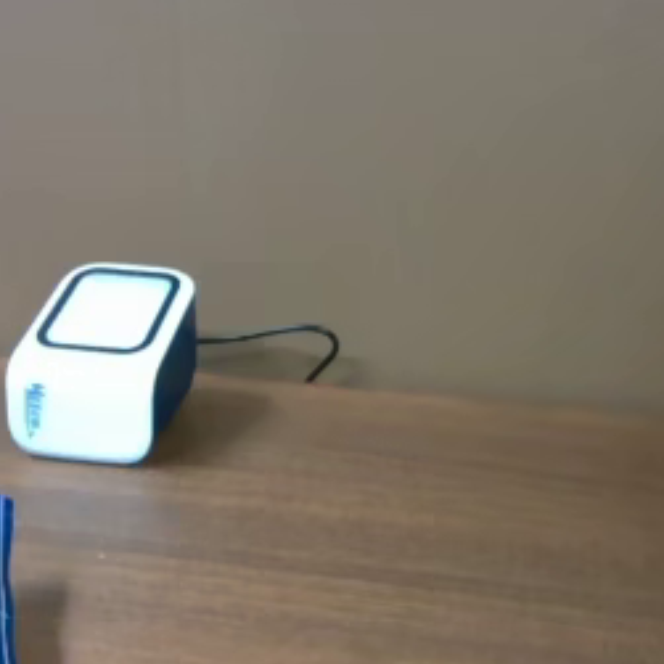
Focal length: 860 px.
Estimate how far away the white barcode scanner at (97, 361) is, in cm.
49.7
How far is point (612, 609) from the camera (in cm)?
41.4
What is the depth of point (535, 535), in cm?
46.8
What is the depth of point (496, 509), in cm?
49.1
